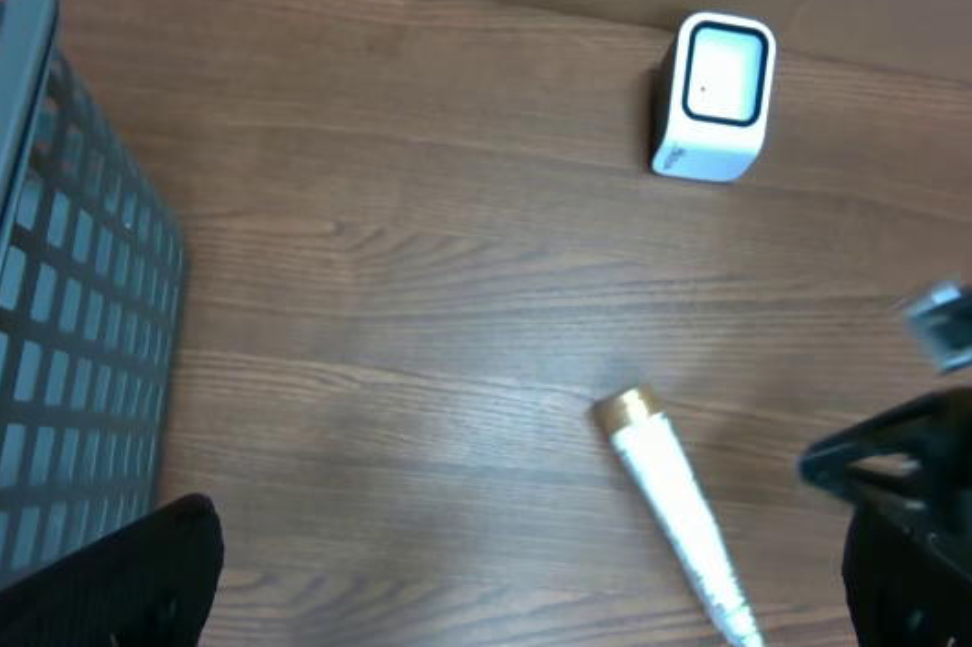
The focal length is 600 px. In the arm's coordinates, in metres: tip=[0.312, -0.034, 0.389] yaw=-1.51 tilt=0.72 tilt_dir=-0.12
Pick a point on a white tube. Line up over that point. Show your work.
White tube: at (628, 415)
Spot straight below the gripper: (440, 481)
Offset right in the picture ≈ 0.147 m
Offset up in the picture ≈ 0.054 m
Picture right, in the arm's axes = (cos(yaw), sin(yaw)) = (cos(-1.51), sin(-1.51)) = (0.061, -0.998)
Picture up, in the arm's axes = (-sin(yaw), cos(yaw)) = (0.998, 0.061)
Move = offset right × picture right + offset up × picture up = 0.147 × (0.061, -0.998) + 0.054 × (0.998, 0.061) = (0.063, -0.143) m
Target = tip + move = (0.312, -0.034) + (0.063, -0.143) = (0.375, -0.177) m
Distance to move = √(0.063² + (-0.143)²) = 0.156 m
Lined up before moving (within 0.02 m)? 0.156 ≥ 0.02, so no
